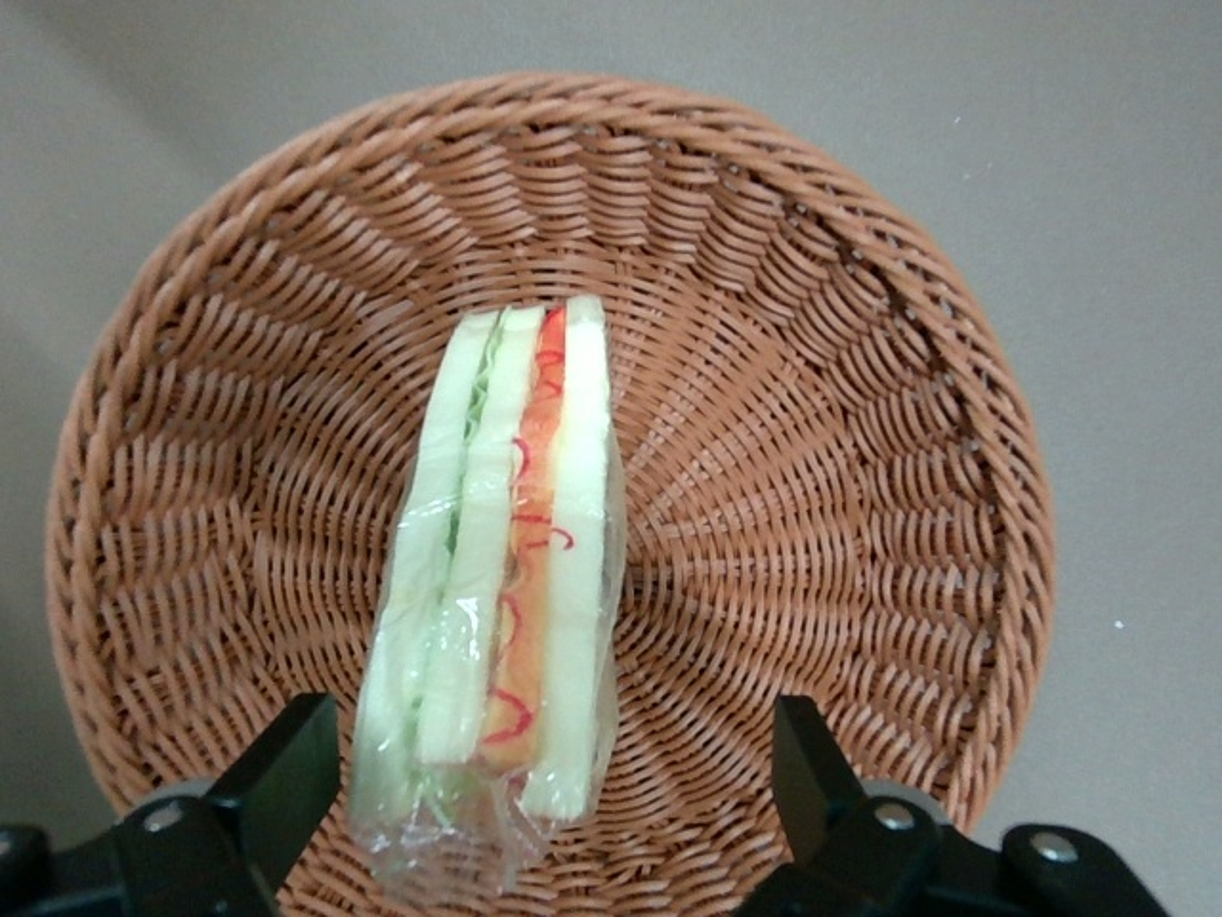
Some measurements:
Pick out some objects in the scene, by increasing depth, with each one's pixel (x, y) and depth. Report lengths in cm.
1. wrapped sandwich: [487, 717], 14.7 cm
2. brown wicker basket: [839, 495], 25.5 cm

